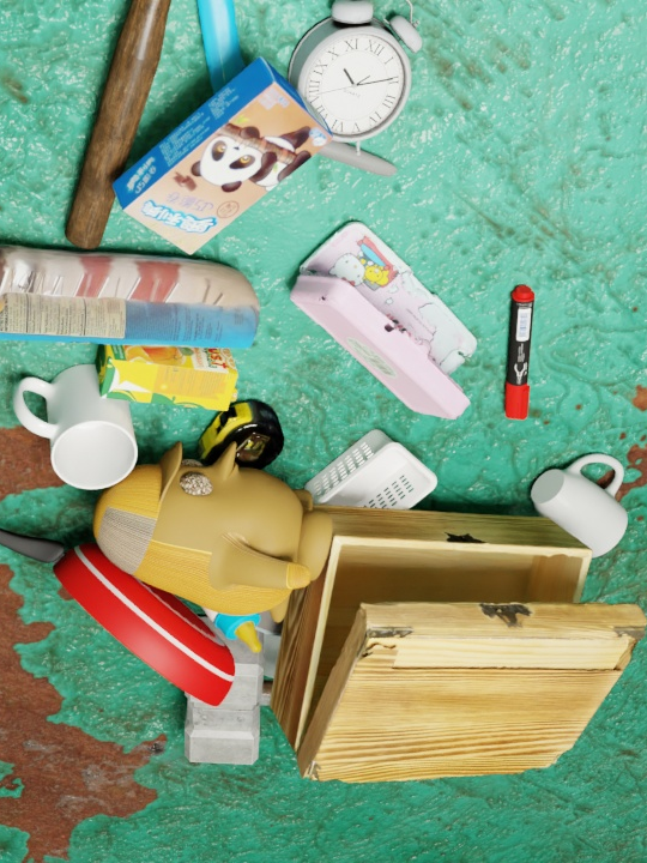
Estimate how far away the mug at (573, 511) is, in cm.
117.8
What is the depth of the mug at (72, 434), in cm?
97.0
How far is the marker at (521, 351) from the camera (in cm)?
106.7
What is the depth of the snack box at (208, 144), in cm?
83.9
